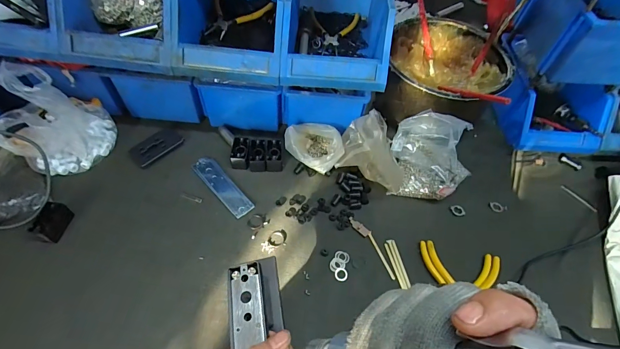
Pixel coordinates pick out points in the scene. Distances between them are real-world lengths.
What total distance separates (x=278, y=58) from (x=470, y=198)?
40.7cm

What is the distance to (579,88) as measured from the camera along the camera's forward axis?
64.8cm

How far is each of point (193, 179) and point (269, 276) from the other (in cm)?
27.4

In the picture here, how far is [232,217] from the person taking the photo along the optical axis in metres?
0.53

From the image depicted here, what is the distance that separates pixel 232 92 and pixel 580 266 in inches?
24.77

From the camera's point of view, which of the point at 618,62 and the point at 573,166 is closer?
the point at 618,62

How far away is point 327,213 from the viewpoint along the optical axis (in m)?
0.55

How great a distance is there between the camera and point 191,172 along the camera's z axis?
573 millimetres

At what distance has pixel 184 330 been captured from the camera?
0.44m

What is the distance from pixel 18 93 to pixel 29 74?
0.06 metres

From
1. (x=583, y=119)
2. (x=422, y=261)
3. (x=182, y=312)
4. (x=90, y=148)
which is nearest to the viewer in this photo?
(x=182, y=312)

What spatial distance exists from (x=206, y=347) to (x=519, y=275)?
1.508 ft

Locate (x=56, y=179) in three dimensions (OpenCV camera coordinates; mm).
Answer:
(-429, 9, 551)

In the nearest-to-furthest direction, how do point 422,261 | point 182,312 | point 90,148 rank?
point 182,312, point 422,261, point 90,148

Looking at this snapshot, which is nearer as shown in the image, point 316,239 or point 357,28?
point 316,239

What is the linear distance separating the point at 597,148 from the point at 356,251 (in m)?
0.50

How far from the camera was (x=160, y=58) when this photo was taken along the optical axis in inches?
18.15

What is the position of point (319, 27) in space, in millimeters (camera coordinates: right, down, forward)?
(17, -259, 576)

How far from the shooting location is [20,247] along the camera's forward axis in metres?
0.48

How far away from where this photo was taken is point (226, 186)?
0.56 metres

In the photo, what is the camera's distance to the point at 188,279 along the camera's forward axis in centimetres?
47.5

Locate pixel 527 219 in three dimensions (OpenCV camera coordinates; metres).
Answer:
(0.371, 0.076, 0.556)

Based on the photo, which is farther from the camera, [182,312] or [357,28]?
[357,28]
